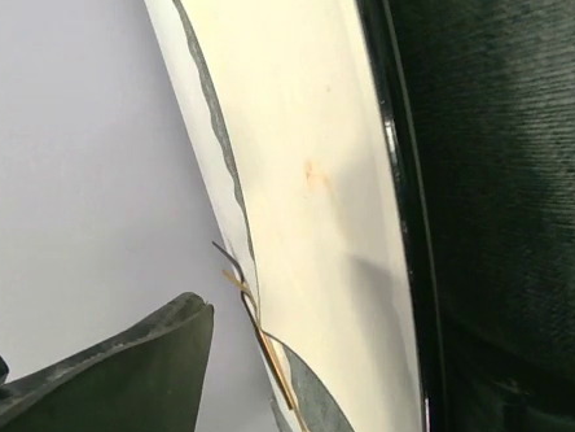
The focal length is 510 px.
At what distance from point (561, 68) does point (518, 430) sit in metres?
0.05

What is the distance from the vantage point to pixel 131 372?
0.302 feet

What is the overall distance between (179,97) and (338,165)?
0.53 meters

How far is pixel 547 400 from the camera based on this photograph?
73 mm

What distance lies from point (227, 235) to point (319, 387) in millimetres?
301

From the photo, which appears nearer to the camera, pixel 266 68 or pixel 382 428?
pixel 382 428

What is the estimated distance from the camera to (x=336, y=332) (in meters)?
0.18

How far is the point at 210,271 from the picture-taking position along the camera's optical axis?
0.74 metres

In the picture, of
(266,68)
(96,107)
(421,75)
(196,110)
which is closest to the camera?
(421,75)

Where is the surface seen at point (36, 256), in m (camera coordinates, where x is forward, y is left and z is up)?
(0.682, 0.331, -0.054)

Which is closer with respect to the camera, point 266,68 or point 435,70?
point 435,70

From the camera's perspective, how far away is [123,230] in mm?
704

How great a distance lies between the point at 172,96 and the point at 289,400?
1.398 ft

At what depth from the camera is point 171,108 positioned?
2.304ft

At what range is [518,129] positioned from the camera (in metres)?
0.09

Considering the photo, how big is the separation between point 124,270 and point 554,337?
26.78 inches

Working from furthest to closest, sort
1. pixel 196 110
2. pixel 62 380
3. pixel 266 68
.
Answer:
1. pixel 196 110
2. pixel 266 68
3. pixel 62 380

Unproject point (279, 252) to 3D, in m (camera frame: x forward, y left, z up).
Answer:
(0.242, 0.004, -0.017)

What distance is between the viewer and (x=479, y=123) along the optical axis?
0.307ft

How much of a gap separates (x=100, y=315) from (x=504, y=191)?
70.0cm

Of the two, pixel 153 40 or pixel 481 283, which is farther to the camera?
pixel 153 40

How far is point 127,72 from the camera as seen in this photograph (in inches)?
27.01

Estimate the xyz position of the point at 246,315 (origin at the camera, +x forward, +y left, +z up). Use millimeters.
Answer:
(753, 60, -149)
